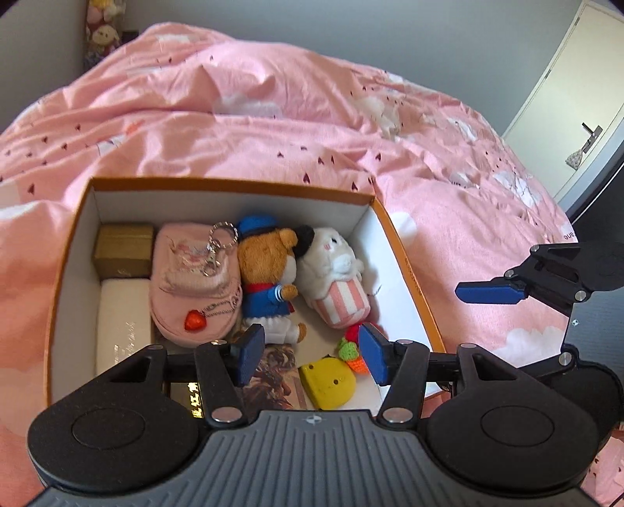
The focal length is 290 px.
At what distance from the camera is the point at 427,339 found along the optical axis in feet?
0.79

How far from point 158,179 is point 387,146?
0.41 m

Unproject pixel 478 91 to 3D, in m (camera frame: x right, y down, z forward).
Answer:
(1.289, -1.323, 1.720)

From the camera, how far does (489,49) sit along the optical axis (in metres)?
1.41

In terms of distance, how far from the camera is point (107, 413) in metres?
0.05

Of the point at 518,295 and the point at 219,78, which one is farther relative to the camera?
the point at 219,78

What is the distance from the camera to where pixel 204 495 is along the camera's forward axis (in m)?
0.04

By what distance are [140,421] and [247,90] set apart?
57.7cm

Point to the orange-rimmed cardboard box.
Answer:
(406, 250)

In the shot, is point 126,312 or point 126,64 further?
point 126,64

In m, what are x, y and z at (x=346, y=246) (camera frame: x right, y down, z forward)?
(0.037, -0.016, 0.316)

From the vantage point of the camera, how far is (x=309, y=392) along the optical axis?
0.26m

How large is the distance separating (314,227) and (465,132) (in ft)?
3.24

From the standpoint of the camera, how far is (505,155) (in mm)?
956

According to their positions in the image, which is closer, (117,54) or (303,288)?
(303,288)

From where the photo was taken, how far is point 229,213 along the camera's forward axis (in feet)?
0.92

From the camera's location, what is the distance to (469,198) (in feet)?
1.37

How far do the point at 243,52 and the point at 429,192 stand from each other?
1.585 feet
